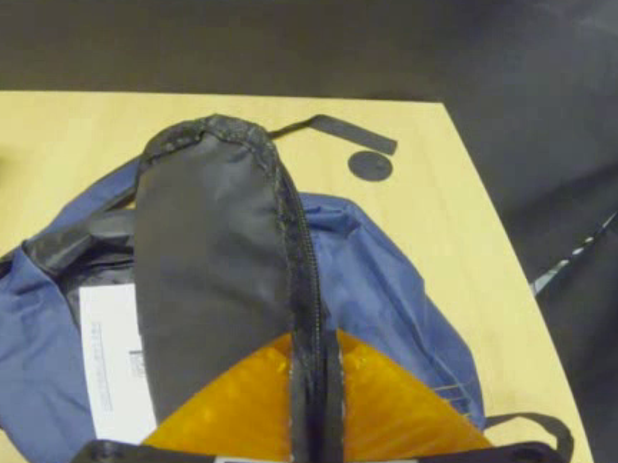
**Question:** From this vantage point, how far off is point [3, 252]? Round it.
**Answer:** 0.46 m

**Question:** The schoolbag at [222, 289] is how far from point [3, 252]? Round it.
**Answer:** 0.42 m

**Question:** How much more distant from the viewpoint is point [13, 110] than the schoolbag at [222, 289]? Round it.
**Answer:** 0.44 m

